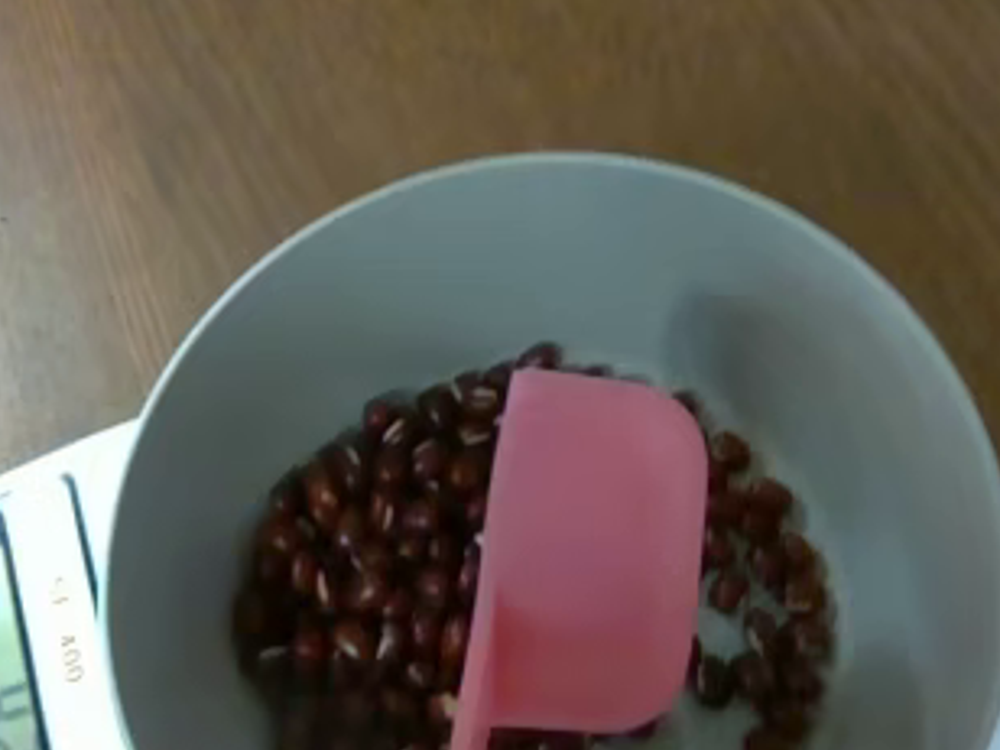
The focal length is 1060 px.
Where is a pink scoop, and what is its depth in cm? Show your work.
Position in the image: (589, 579)
Edge pixels: (479, 592), (694, 626)
Apparent size = √((694 - 479)² + (626 - 592)²) = 218 px
Actual size ≈ 2.4 cm
Distance from the camera = focal length · actual size / apparent size = 1060 · 2.4 / 218 = 11.7 cm
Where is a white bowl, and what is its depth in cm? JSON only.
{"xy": [608, 254], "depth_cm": 17.2}
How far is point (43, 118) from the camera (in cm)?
28.6
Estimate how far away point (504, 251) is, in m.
0.174
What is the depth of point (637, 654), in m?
0.111
